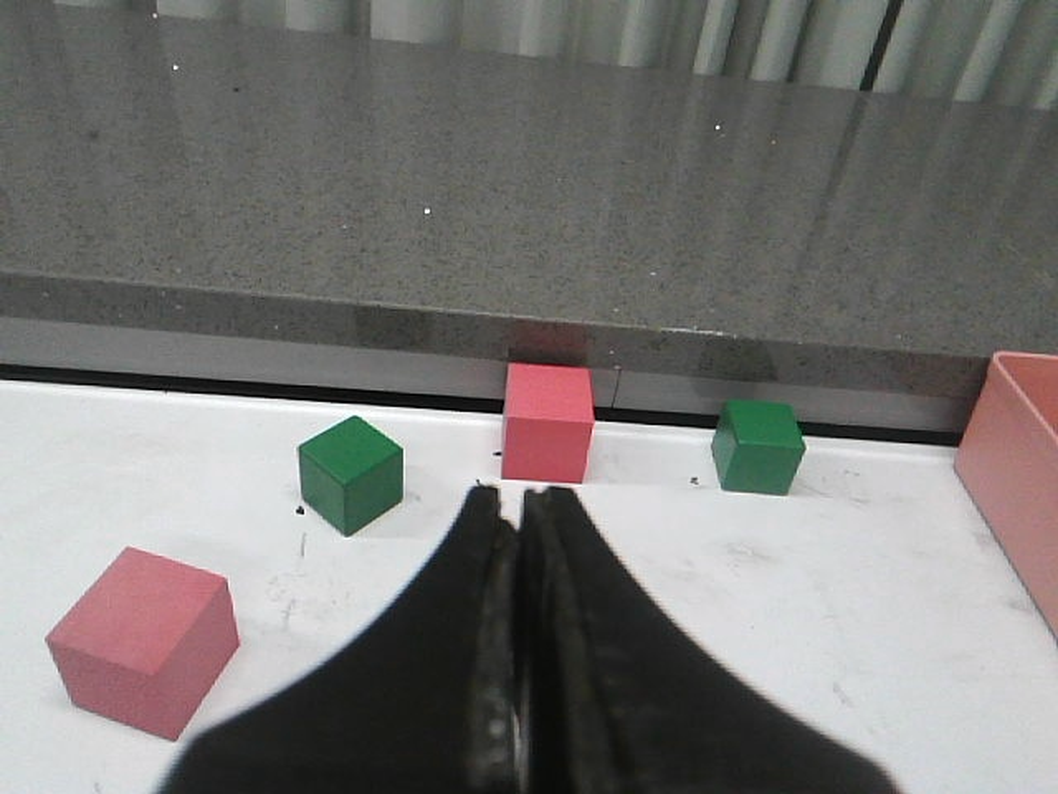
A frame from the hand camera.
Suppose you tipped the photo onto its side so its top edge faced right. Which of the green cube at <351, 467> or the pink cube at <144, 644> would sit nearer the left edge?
the pink cube

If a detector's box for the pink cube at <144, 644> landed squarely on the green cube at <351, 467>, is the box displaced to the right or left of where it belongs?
right

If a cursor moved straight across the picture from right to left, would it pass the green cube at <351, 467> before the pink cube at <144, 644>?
yes

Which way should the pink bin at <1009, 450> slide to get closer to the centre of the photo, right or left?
left

